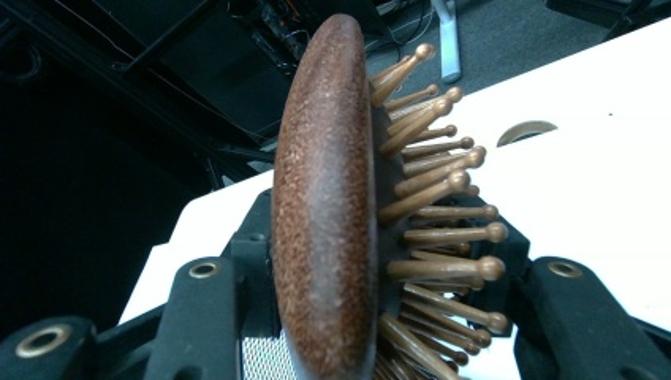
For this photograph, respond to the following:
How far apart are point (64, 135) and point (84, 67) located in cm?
24.1

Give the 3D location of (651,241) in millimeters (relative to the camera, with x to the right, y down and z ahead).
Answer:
(169, 27, 182)

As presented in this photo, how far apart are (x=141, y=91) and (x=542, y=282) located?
1.481 meters

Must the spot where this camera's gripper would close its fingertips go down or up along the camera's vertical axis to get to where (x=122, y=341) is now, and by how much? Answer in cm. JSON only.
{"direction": "down", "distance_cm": 2.1}

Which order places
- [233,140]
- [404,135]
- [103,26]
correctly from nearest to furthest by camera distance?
1. [404,135]
2. [103,26]
3. [233,140]

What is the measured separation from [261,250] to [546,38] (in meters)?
1.359

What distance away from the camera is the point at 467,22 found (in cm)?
138.6

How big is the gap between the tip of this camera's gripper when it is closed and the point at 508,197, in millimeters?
172

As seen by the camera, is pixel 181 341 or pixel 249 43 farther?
pixel 249 43

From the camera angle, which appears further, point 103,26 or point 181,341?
point 103,26

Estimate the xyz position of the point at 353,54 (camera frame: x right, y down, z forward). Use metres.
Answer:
(0.004, -0.029, 0.073)

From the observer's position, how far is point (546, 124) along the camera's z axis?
283 mm

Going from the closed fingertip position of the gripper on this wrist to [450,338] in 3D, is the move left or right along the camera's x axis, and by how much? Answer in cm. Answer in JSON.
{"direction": "right", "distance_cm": 1.7}

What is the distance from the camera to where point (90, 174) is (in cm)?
120.8

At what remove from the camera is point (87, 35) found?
3.833 feet

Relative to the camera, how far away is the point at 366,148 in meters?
0.064

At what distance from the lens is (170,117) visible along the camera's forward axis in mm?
1360

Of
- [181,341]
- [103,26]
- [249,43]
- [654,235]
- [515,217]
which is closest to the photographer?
[181,341]

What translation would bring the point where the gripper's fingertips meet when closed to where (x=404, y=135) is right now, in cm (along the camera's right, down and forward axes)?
(0.7, -2.1, -3.2)

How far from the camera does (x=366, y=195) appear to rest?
0.060 m

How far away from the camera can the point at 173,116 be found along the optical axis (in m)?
1.375

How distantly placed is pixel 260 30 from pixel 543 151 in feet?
5.259

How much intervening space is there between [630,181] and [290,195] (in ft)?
0.756

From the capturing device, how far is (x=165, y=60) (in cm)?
137.8

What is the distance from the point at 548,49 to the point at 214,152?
1.311 m

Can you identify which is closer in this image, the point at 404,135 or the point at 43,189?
the point at 404,135

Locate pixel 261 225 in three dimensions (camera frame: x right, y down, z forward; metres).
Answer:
(-0.018, 0.009, 0.087)
